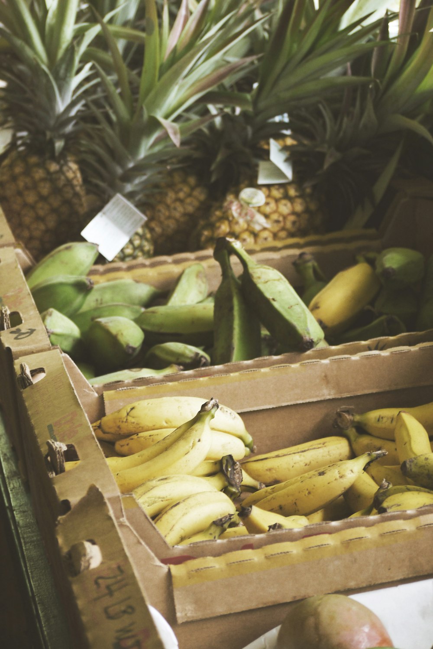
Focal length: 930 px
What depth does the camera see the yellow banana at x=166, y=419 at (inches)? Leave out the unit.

34.7

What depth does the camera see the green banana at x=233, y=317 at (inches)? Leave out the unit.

40.2

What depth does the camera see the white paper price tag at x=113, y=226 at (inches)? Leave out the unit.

48.8

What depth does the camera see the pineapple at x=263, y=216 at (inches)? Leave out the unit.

51.2

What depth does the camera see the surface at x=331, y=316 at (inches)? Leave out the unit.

43.1

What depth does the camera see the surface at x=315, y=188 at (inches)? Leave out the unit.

52.8

